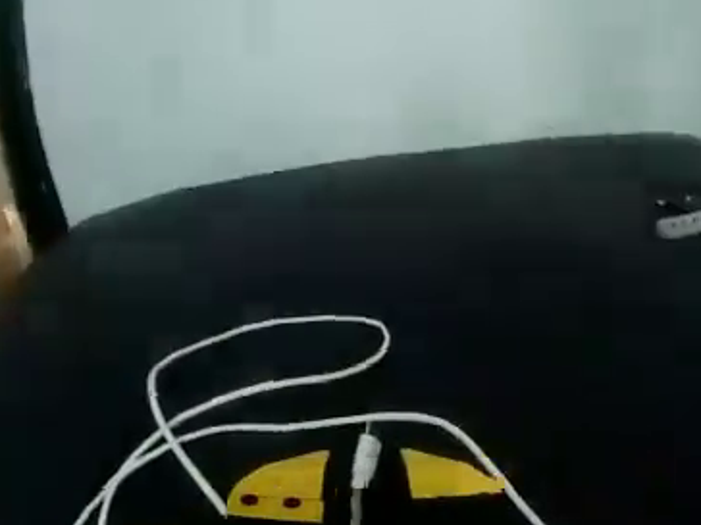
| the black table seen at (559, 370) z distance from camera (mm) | 166 |
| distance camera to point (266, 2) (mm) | 483 |
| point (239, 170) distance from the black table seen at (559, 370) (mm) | 536 |
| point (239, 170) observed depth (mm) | 592 |
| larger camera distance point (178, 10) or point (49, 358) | point (178, 10) |
